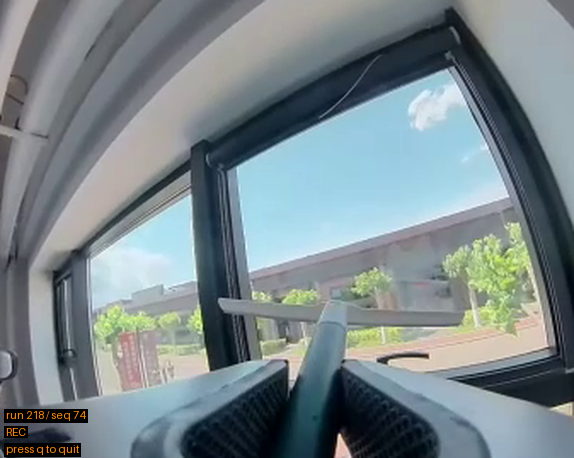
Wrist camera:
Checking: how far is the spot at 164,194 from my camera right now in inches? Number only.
46.3
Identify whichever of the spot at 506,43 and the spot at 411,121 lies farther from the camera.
spot at 411,121
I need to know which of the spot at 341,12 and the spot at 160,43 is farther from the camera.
spot at 160,43
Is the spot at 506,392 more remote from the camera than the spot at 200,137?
no
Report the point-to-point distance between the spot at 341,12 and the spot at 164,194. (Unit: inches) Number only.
40.8
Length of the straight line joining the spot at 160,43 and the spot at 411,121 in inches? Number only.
33.0
